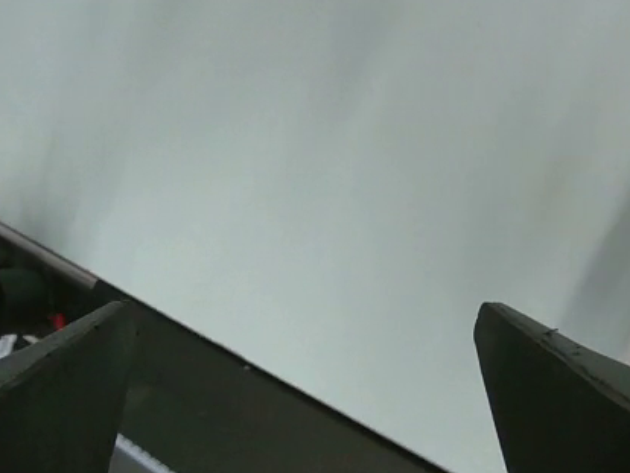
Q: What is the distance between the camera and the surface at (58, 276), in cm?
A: Looks like 57.2 cm.
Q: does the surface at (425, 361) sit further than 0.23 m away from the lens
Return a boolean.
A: true
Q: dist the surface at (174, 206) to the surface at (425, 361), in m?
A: Around 0.253 m.
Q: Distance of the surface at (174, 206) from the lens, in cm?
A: Maybe 52.3 cm.
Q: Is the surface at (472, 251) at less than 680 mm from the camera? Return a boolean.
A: true
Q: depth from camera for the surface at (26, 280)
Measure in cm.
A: 55.1 cm or so.
